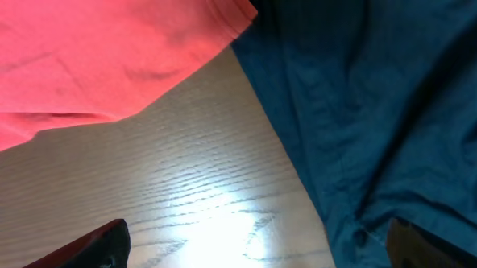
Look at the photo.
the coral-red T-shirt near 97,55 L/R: Left.
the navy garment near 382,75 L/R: Right.
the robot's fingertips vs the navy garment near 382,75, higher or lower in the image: Lower.
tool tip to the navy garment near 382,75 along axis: 0.14 m.
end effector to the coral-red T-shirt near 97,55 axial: 0.14 m.
